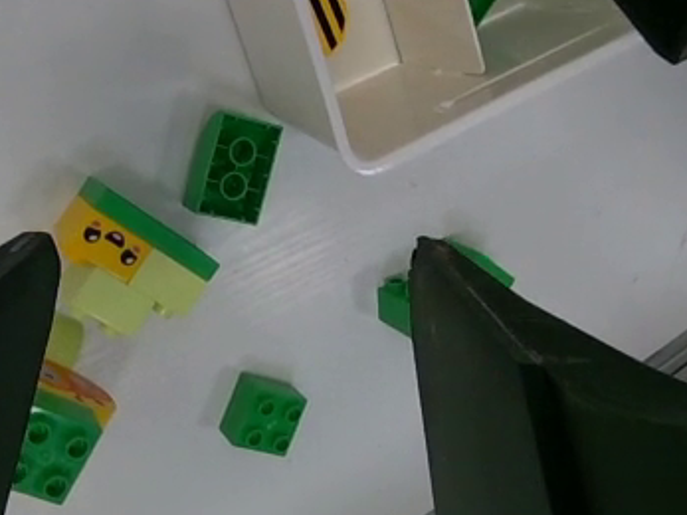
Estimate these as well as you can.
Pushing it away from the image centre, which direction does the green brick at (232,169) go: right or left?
left
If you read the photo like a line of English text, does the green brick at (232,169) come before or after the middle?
before
